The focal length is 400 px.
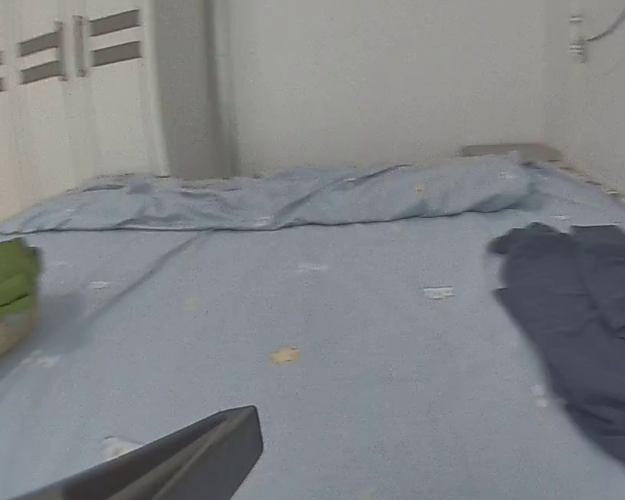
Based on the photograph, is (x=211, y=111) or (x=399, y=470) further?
(x=211, y=111)

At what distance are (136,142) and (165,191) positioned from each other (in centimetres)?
58.9

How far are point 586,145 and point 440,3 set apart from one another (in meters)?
1.012

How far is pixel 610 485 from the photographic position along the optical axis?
0.222 meters

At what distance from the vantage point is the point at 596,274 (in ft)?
1.589

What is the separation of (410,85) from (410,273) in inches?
54.64

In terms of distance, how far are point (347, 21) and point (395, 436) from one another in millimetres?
1820

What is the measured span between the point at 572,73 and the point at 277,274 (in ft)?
3.896

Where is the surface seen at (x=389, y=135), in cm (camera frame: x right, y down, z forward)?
(35.2, -54.2, 183.3)

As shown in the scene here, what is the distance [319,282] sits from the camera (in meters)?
0.639

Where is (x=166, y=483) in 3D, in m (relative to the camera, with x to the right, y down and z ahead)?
(-0.028, 0.042, 0.069)

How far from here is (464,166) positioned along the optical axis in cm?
96.2

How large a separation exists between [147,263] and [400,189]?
566mm

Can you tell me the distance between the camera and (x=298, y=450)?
0.338m

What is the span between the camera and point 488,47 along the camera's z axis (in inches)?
61.97

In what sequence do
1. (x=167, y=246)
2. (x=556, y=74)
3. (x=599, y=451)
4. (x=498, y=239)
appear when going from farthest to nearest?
1. (x=556, y=74)
2. (x=167, y=246)
3. (x=498, y=239)
4. (x=599, y=451)

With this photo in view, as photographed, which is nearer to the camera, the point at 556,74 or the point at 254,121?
the point at 556,74

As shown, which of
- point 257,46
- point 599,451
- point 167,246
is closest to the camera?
point 599,451

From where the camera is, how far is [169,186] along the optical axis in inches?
45.73

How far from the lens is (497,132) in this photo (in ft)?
5.585

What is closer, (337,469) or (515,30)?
(337,469)

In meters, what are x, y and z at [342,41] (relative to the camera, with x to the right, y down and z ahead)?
(0.101, -0.960, 1.727)

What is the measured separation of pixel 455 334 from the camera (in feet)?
1.489
